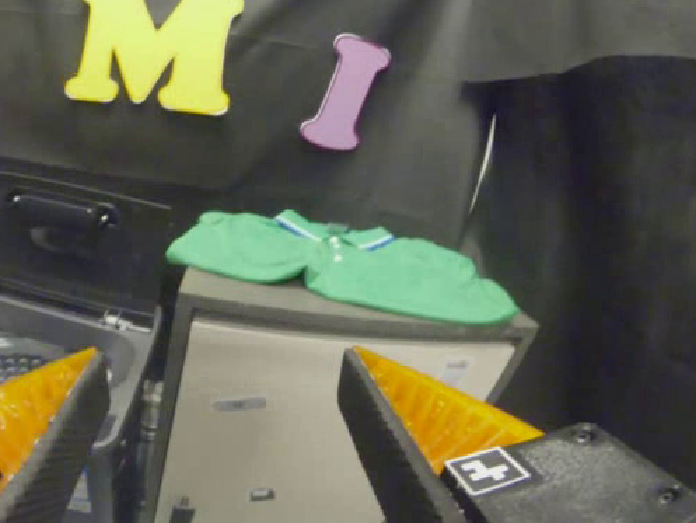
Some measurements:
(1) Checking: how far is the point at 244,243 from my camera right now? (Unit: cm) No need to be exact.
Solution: 50 cm
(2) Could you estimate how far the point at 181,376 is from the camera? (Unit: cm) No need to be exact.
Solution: 42 cm
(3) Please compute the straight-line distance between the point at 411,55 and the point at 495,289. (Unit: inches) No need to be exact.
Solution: 29 in
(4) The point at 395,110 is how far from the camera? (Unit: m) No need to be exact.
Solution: 1.04 m
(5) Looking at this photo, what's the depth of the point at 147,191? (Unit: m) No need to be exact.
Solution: 0.94 m
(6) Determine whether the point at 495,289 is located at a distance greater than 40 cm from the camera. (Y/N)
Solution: Y
